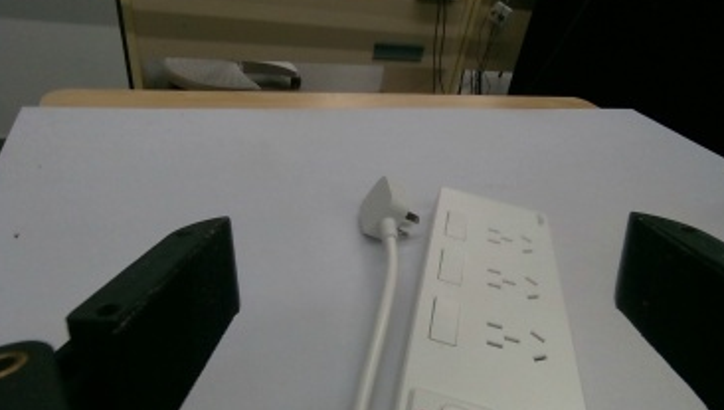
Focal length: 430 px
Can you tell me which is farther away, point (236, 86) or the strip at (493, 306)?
I think point (236, 86).
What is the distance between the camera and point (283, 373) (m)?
Roughly 0.206 metres from the viewpoint.
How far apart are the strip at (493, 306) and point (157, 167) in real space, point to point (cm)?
I'd say 26.2 centimetres.
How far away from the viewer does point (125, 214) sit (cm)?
It's roughly 28.0 centimetres from the lens.
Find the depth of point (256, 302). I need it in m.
Around 0.239 metres.
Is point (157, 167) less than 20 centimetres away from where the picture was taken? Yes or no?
no
